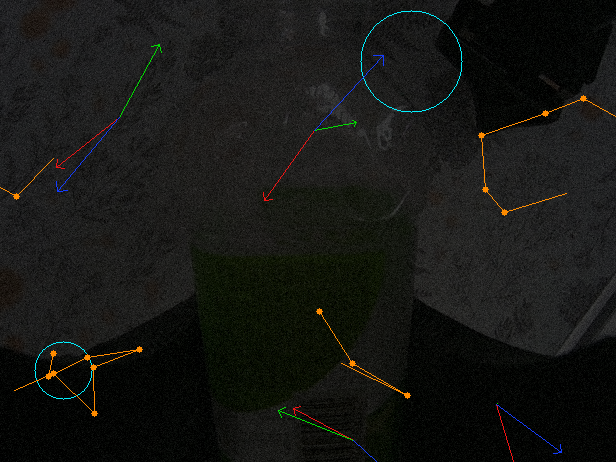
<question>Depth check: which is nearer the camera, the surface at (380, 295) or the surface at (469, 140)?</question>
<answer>the surface at (380, 295)</answer>
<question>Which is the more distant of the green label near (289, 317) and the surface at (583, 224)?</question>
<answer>the surface at (583, 224)</answer>
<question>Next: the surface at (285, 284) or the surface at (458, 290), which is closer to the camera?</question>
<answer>the surface at (285, 284)</answer>
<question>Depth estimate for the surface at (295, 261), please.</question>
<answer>7.5 cm</answer>
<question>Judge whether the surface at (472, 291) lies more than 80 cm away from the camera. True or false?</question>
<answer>false</answer>
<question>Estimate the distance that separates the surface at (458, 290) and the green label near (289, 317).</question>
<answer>29.1 cm</answer>
